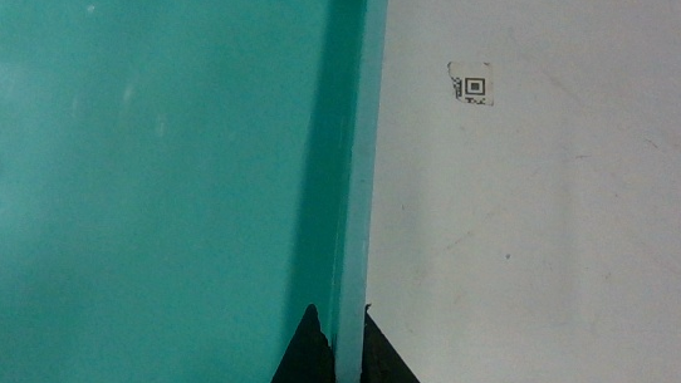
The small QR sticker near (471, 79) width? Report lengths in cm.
Approx. 1.6 centimetres
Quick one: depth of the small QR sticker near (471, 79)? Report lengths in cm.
Approx. 20.8 centimetres
